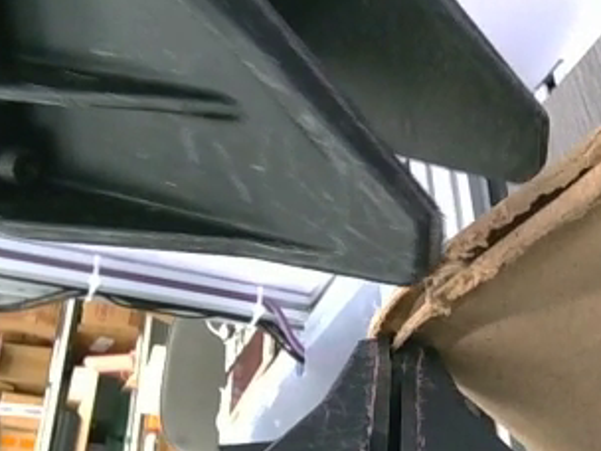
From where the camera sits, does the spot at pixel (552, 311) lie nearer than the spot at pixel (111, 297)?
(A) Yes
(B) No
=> A
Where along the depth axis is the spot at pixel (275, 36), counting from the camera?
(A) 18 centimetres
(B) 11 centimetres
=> B
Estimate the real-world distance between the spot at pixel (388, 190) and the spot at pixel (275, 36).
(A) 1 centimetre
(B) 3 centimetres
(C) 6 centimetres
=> B
